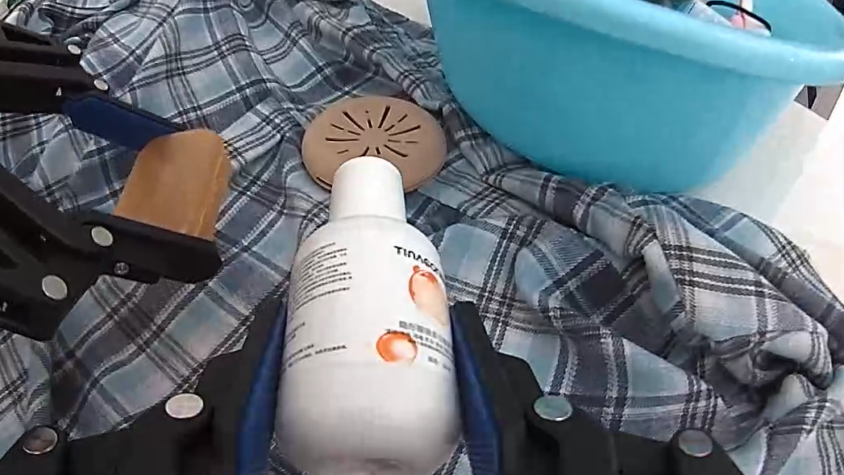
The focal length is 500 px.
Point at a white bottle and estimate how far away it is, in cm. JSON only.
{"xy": [366, 411], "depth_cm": 8.3}
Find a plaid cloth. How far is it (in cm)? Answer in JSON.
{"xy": [662, 313], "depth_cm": 16.4}
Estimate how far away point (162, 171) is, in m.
0.184
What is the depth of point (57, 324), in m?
0.104
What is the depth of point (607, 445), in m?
0.063
